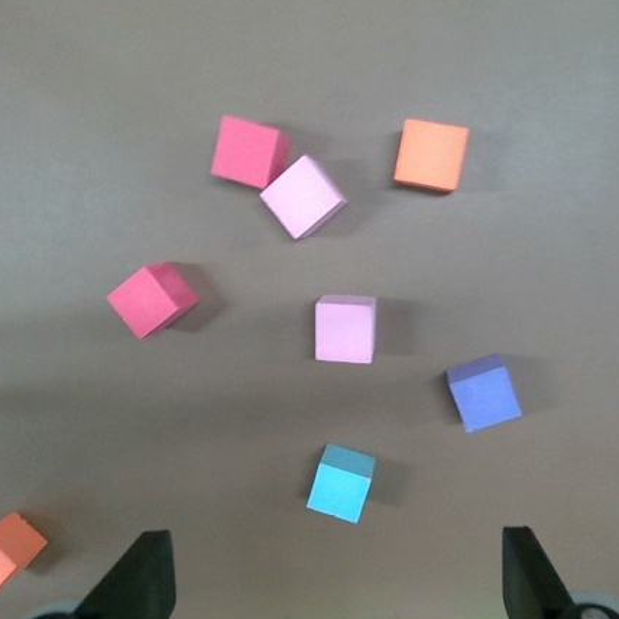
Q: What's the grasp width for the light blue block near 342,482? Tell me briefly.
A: Around 0.060 m across.
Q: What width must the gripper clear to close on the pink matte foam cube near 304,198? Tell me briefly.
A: Looks like 0.066 m.
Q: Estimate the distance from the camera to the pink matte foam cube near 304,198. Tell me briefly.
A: It's about 0.573 m away.
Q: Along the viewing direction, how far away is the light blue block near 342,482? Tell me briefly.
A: Around 0.632 m.
